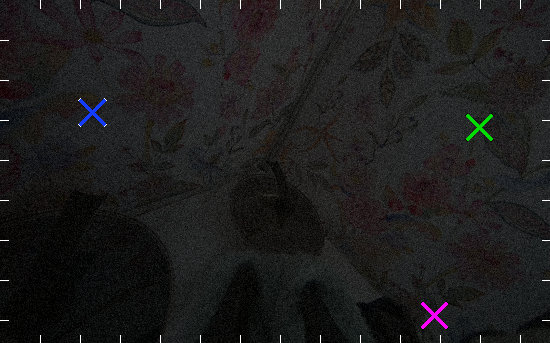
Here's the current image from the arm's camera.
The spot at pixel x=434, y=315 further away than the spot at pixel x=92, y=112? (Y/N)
Y
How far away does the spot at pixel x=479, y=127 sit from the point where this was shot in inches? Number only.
19.0
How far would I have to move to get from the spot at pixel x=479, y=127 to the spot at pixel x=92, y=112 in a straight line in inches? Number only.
32.9
